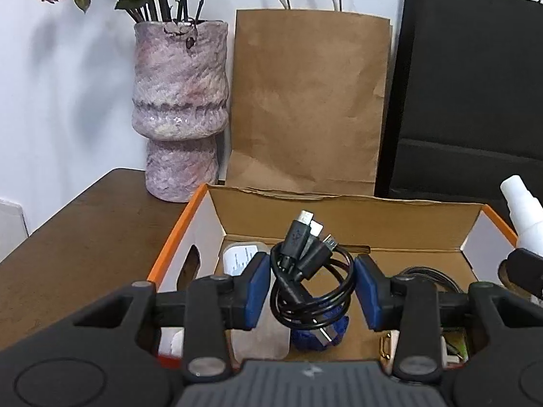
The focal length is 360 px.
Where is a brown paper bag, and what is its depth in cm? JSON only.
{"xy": [309, 71], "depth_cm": 44.5}
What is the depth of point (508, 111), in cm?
39.3
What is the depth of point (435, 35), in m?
0.37
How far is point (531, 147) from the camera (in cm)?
40.4
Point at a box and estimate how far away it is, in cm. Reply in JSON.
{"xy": [464, 241], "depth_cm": 41.9}
